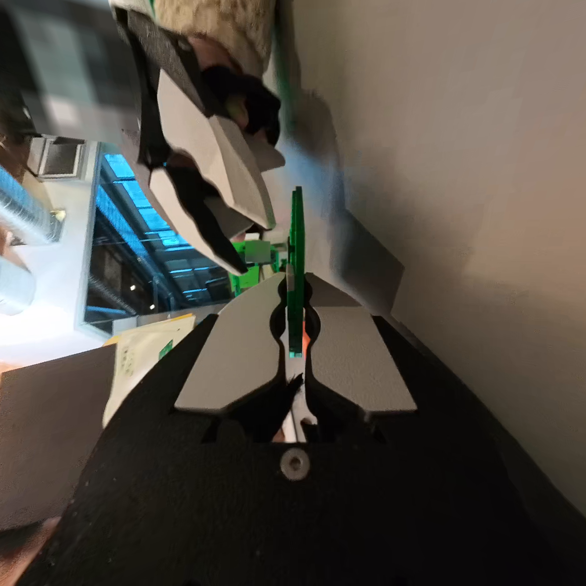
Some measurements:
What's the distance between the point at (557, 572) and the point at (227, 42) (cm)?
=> 26.4 cm
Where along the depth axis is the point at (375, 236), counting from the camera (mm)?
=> 106 mm
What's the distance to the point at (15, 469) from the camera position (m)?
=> 0.461 m
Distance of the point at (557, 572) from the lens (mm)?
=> 40 mm
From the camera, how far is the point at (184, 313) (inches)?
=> 151.7 in
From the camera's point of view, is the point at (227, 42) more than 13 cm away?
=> yes
